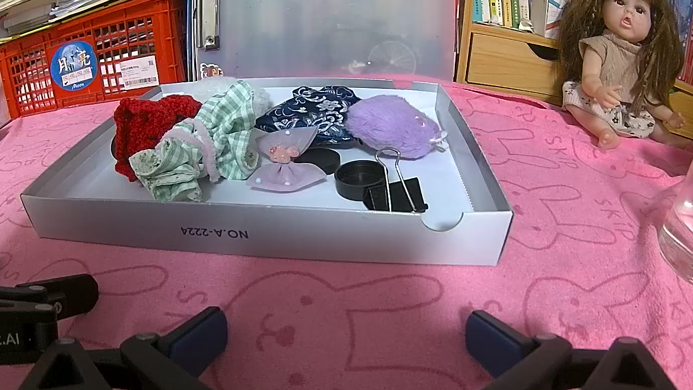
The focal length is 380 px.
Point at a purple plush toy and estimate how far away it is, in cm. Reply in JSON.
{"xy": [385, 120], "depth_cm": 26.0}
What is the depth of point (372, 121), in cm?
26.0
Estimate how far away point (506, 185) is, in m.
0.264
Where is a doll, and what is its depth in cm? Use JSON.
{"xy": [621, 58], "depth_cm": 34.3}
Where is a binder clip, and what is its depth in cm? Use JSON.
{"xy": [403, 195], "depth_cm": 21.9}
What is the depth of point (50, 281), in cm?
12.7
